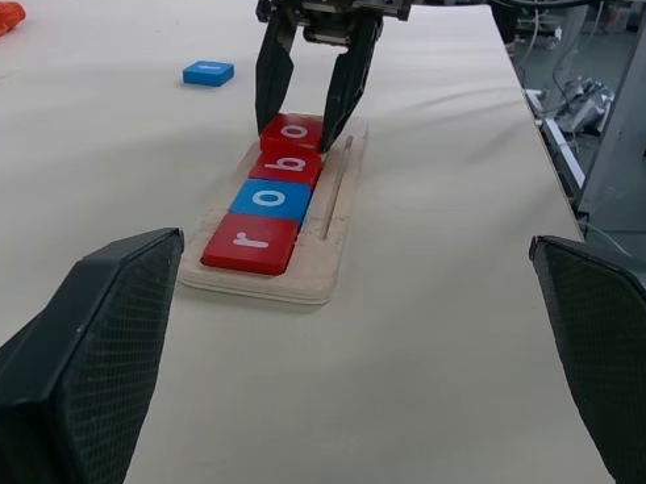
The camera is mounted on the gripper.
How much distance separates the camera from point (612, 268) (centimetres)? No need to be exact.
8 centimetres.
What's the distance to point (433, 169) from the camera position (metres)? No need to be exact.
0.27 metres.
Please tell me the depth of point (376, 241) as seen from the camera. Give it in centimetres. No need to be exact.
21 centimetres.
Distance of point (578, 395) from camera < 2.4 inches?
No.
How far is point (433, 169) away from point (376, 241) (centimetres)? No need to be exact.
8 centimetres.
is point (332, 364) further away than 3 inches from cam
Yes.
